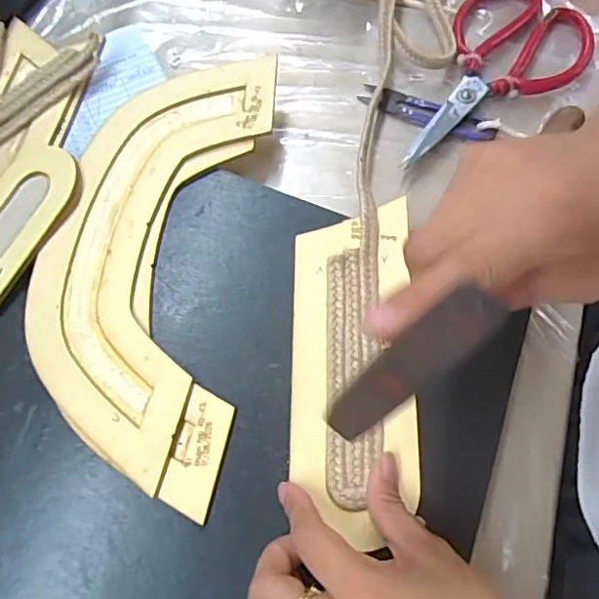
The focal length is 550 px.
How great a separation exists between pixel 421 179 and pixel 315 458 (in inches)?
8.07

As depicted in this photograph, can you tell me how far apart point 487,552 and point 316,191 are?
0.248m

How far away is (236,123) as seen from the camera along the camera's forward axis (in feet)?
1.188

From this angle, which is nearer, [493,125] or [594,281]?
[594,281]

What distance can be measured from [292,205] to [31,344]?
0.577ft

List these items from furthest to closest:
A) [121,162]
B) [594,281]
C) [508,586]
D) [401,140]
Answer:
[401,140], [121,162], [508,586], [594,281]

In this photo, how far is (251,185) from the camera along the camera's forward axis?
1.171 feet

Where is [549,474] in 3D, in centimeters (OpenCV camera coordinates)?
(14.7, 10.3, 32.3)

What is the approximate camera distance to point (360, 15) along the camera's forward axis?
43.4 cm

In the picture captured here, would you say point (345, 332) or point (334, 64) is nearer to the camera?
point (345, 332)

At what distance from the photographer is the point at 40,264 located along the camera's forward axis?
0.329 metres

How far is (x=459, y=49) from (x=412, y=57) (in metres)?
0.037

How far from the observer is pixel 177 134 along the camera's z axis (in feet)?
1.185

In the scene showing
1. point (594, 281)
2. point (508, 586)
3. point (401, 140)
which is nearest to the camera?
point (594, 281)

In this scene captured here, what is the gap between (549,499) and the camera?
0.318 metres

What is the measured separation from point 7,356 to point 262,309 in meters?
0.149

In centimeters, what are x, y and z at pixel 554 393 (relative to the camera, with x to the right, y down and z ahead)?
(15.3, 5.6, 33.0)

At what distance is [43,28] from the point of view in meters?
0.426

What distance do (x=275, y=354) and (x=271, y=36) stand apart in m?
0.258

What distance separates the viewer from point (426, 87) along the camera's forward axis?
1.355ft

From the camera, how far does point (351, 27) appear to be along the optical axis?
0.430 metres

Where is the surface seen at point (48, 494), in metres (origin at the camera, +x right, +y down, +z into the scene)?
(-0.135, 0.104, 0.294)
